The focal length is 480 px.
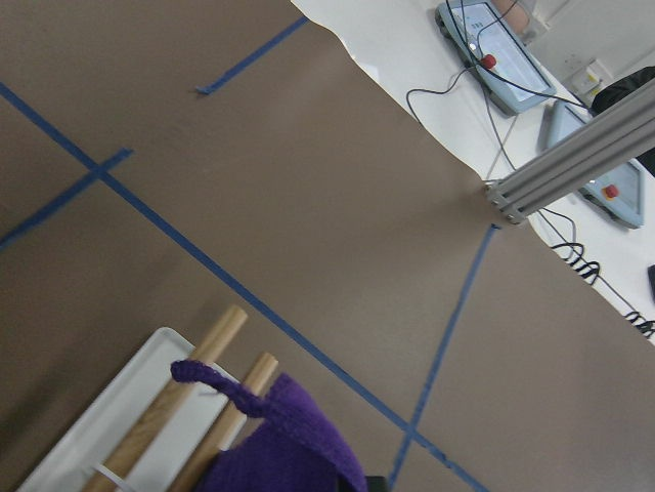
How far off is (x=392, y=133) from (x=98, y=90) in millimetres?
378

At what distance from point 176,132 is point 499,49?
864 millimetres

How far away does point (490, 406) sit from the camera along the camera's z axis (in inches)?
22.32

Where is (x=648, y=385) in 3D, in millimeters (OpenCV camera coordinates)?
(494, 211, 730)

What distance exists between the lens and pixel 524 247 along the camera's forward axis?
72.0cm

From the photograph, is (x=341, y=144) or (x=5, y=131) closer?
(x=5, y=131)

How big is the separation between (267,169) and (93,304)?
239 millimetres

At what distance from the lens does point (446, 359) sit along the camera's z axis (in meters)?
0.565

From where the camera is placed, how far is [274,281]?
496 mm

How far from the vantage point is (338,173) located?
598 mm

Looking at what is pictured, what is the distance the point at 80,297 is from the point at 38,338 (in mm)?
44

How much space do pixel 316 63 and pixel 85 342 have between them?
0.468 m

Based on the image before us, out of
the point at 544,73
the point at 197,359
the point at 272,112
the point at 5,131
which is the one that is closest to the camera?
the point at 197,359

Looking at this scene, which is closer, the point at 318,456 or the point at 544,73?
the point at 318,456

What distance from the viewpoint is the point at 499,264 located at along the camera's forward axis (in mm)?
677

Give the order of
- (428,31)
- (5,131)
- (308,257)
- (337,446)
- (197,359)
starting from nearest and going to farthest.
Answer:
(337,446) < (197,359) < (5,131) < (308,257) < (428,31)

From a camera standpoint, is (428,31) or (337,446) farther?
(428,31)

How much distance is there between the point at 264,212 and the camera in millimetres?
523

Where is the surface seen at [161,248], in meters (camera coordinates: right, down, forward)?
(-0.158, 0.000, 0.452)

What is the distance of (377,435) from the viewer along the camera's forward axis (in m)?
0.482

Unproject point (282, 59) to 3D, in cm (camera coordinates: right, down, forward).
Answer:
(-6.0, -25.0, 63.1)

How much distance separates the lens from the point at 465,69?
1013 millimetres

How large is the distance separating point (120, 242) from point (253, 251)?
12.8cm
